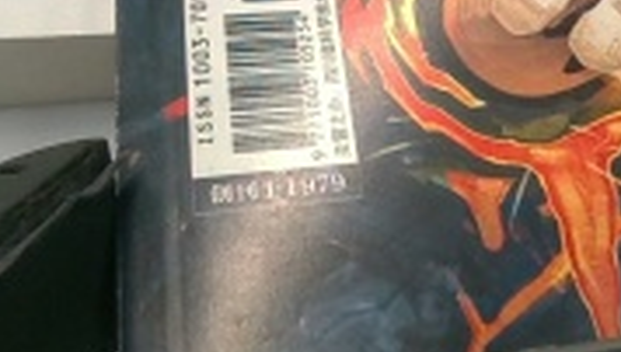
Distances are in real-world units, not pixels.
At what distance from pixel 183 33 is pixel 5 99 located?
0.046m

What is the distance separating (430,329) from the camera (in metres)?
0.077

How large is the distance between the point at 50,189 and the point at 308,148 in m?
0.026

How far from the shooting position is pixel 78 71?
0.394ft

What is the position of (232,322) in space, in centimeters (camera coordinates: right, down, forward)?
(-0.7, 1.5, 7.8)

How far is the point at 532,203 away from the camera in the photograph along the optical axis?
0.269 feet

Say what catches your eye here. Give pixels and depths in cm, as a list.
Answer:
- dark magazine [587, 22]: 9.1 cm

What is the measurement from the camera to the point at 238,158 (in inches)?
3.35

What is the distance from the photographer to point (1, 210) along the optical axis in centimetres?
7.3

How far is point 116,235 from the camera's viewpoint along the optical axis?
8.2 cm

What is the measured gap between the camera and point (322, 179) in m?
0.084

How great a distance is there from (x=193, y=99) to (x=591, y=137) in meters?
0.046

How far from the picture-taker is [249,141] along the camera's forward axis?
0.281 feet

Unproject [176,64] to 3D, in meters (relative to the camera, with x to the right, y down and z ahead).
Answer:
(-0.015, -0.013, 0.090)
